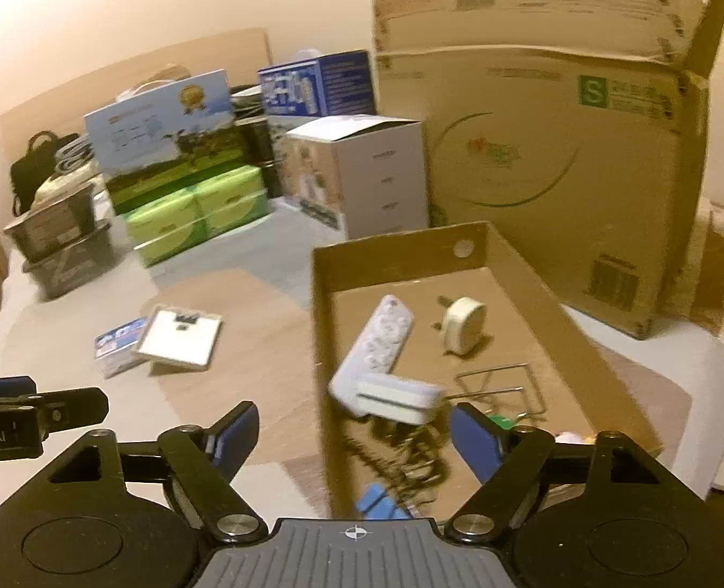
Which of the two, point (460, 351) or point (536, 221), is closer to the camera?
point (460, 351)

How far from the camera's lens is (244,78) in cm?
169.4

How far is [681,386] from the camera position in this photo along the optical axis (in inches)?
11.35

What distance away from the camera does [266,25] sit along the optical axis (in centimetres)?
164.0

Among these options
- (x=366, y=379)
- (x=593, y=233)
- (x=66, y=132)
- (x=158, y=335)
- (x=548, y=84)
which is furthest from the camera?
(x=66, y=132)

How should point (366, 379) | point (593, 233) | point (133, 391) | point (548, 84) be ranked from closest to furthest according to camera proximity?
point (366, 379), point (548, 84), point (593, 233), point (133, 391)

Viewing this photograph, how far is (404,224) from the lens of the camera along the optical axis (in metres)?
0.52

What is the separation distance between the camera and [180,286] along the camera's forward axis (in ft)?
1.84

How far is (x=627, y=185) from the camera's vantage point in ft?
0.97

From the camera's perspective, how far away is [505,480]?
0.07m

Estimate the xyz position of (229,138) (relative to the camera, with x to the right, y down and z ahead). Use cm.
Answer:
(-24.9, -29.7, 69.5)

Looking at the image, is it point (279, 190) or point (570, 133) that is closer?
point (570, 133)

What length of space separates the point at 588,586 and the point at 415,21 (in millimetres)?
523

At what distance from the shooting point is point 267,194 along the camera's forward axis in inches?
31.77

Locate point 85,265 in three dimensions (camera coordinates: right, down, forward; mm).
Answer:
(-518, -59, 625)

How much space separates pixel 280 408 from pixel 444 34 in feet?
1.42

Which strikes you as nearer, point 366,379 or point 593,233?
point 366,379

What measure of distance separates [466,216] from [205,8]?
181.3cm

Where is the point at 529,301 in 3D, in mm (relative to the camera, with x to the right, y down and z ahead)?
(169, 6, 382)

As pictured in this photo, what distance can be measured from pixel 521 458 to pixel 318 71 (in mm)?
561

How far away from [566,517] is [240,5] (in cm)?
218.0

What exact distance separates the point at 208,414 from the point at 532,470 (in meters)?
0.34

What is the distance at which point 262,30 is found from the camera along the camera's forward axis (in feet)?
5.42
